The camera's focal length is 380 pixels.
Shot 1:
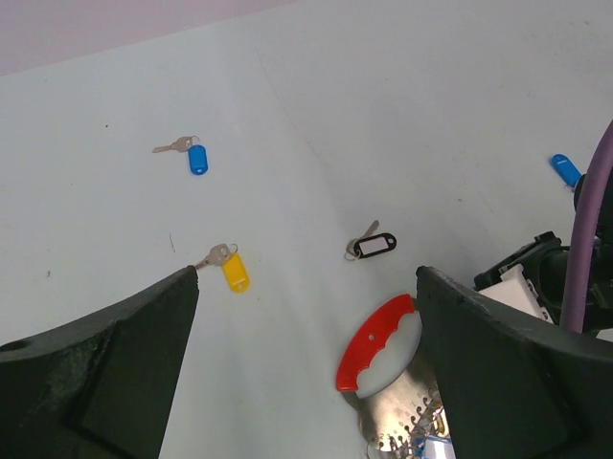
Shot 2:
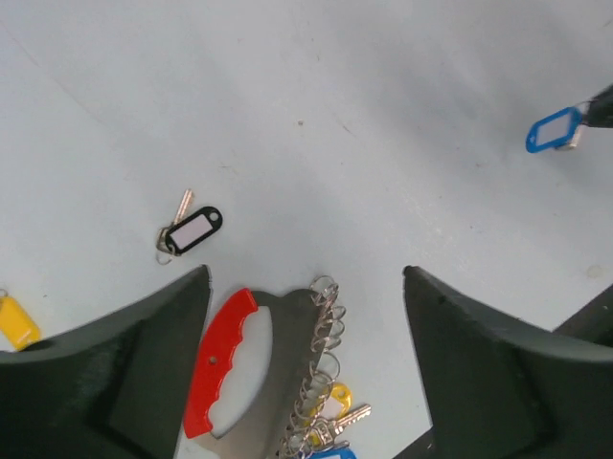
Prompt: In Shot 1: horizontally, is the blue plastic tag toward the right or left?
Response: Left

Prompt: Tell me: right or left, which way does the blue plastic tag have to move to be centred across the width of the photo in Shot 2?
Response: Left

